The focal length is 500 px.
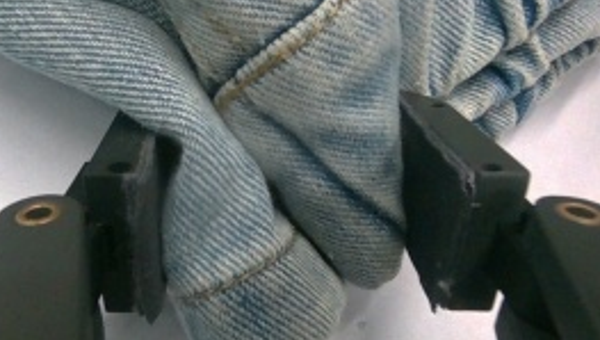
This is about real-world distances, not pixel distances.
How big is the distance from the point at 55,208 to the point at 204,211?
2.0 centimetres

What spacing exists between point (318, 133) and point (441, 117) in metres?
0.02

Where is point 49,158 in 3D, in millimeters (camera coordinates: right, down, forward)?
(-55, -3, 104)

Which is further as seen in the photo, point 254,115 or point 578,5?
point 578,5

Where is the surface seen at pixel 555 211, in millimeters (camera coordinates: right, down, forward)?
(32, 5, 65)

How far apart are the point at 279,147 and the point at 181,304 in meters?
0.03

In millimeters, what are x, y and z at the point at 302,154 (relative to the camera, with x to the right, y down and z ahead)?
(0, -2, 72)

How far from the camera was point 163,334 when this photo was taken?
99mm

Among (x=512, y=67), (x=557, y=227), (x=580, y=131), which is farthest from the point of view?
(x=580, y=131)

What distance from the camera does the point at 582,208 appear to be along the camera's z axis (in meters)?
0.07

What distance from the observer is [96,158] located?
2.48 inches

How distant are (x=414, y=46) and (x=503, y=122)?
0.143 ft

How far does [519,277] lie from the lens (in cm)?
6.6

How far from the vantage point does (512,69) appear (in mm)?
102

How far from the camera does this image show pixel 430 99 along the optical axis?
86 mm

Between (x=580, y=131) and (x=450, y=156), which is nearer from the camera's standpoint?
(x=450, y=156)

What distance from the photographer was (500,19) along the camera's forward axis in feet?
0.31

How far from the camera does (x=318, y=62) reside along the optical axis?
64mm

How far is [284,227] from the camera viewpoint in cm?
7.2

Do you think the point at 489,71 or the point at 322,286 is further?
the point at 489,71

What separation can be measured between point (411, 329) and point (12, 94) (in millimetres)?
105

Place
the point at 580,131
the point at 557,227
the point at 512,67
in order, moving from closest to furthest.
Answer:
the point at 557,227
the point at 512,67
the point at 580,131

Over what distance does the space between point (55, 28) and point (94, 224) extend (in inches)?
1.09
